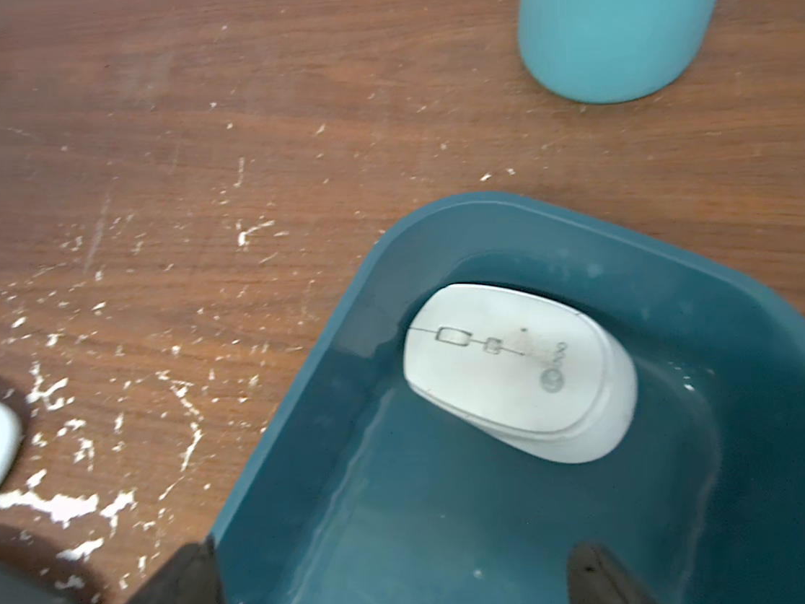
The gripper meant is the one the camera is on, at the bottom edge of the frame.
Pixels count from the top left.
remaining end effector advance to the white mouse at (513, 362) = 4.1 inches
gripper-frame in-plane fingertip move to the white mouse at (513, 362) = 2.0 inches to the right, 0.8 inches down
